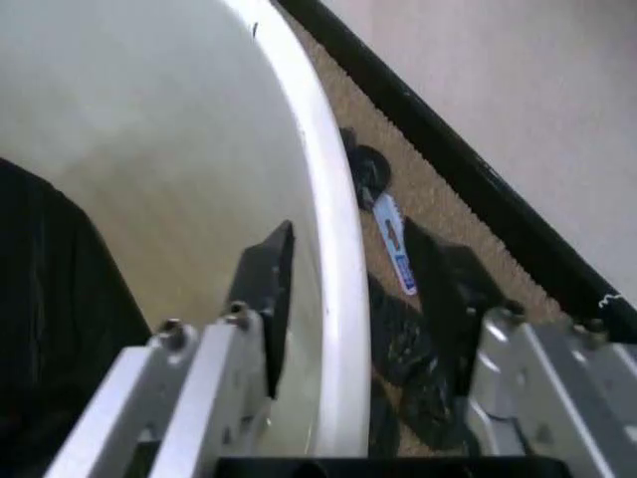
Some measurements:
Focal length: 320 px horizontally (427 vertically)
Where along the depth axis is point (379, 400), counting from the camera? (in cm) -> 31.1 cm
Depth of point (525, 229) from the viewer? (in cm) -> 30.9 cm
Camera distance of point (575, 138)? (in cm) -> 22.6 cm
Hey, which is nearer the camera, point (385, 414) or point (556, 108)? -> point (556, 108)
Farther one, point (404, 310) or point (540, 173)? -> point (404, 310)
